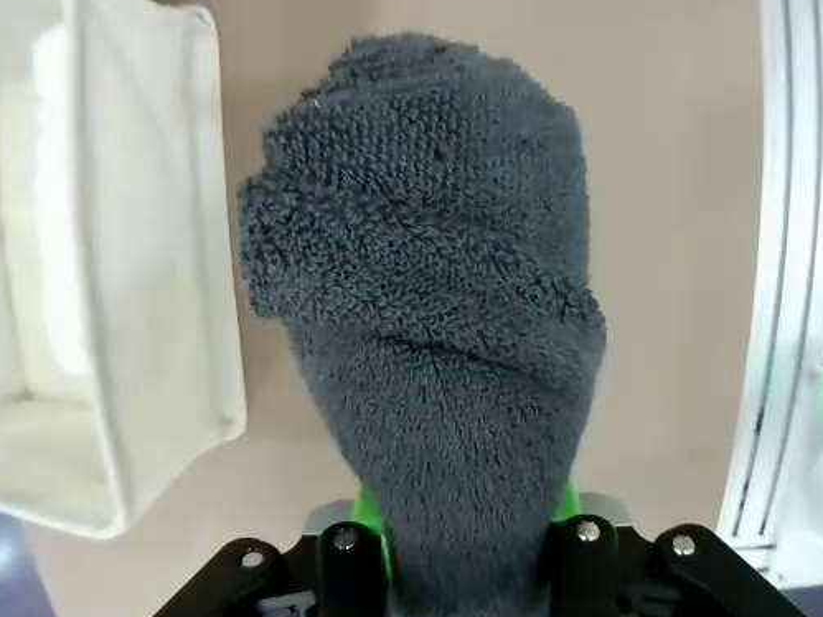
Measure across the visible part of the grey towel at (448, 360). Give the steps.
True span: about 5.3 cm
Endpoints: (304, 378), (604, 341)
Span in pixels = sqrt((604 - 304)^2 + (378 - 341)^2) = 302 px
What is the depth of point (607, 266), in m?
0.332
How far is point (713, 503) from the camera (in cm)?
35.5
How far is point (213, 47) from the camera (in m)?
0.317
